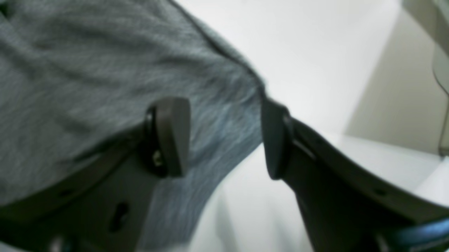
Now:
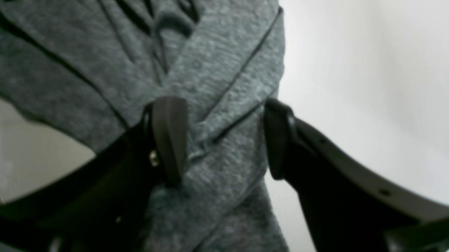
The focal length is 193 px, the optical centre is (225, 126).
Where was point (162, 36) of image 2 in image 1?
out of view
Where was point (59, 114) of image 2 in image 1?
out of view
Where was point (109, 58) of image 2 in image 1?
out of view
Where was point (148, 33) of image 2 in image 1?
out of view
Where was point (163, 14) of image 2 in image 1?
out of view
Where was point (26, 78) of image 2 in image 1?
out of view
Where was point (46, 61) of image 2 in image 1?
out of view
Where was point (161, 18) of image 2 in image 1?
out of view
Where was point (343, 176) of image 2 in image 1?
on the gripper
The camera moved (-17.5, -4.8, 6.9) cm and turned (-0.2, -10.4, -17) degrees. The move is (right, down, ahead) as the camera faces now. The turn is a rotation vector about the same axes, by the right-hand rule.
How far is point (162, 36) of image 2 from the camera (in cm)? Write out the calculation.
In image 1: out of view, so can't triangulate
Depth ≈ 13.2 cm
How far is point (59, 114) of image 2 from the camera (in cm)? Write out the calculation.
In image 1: out of view, so can't triangulate
Depth ≈ 12.9 cm
